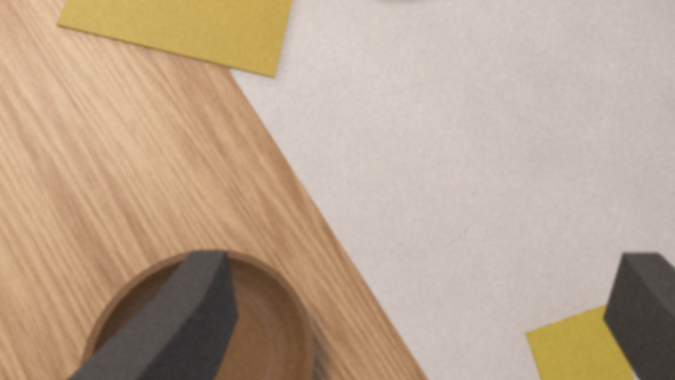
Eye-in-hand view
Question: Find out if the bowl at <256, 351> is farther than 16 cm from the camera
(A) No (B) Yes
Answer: B

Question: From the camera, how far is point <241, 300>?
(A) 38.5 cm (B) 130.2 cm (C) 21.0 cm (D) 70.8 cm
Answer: C

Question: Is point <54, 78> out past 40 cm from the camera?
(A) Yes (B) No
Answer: B

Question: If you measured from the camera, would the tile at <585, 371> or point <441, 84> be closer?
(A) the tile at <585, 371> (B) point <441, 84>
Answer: A

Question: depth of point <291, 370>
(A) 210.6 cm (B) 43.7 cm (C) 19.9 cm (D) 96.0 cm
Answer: C

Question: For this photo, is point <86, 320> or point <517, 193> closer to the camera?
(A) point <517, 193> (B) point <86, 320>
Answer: B

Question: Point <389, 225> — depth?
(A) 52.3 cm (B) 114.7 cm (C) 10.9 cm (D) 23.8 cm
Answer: D

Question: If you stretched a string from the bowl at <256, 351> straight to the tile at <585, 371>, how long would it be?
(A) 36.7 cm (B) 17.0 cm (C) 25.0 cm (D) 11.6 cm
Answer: B

